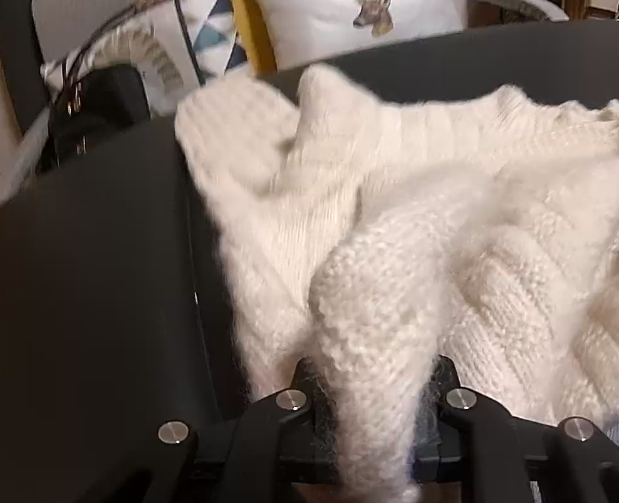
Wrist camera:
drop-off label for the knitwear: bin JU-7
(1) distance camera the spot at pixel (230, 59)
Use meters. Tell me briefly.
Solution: About 0.788 m.
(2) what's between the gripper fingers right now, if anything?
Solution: A bunched-up part of a fluffy cream knit is between the fingers.
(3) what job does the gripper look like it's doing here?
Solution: It seems to be handling a cream knitted sweater on a dark table, maybe to fold or move it.
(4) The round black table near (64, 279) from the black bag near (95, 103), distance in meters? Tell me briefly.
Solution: Around 0.545 m.
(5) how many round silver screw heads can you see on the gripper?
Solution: four
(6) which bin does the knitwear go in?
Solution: bin JU-7
